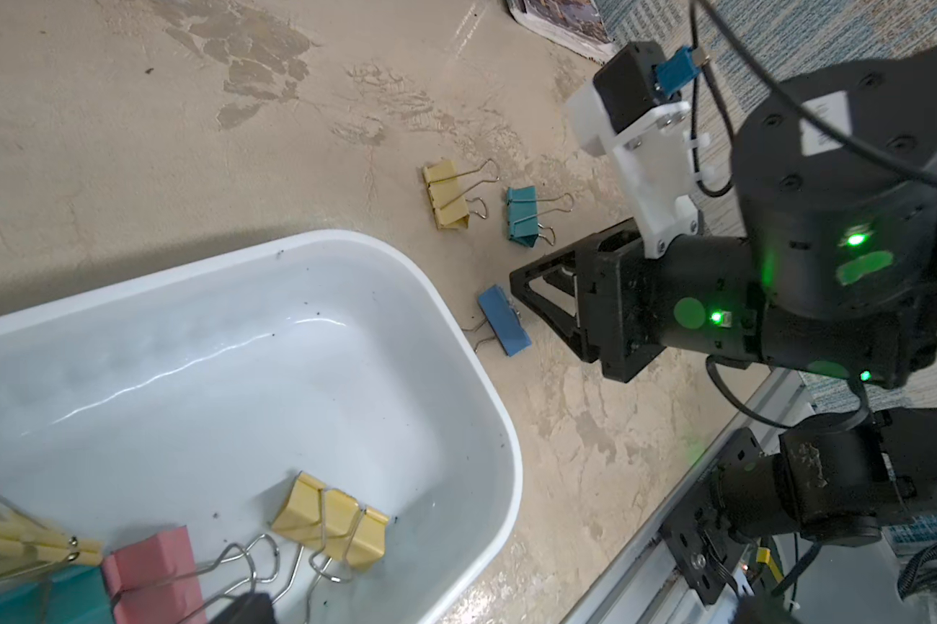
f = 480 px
Across the image, toward the pink clip at [150, 609], which way does the yellow clip at [361, 551] need to go? Left or right?
=> left
Toward which side of the frame must the white storage box at [145, 404] be moved to get to the yellow clip at [361, 551]? Say left or right.
=> right
Considering only the image's vertical axis, to reach the white storage box at [145, 404], which way does the yellow clip at [361, 551] need to move?
=> up
quick one: in the image, would the white storage box at [145, 404] go down or up to get to the pink clip at [150, 609]?
=> down
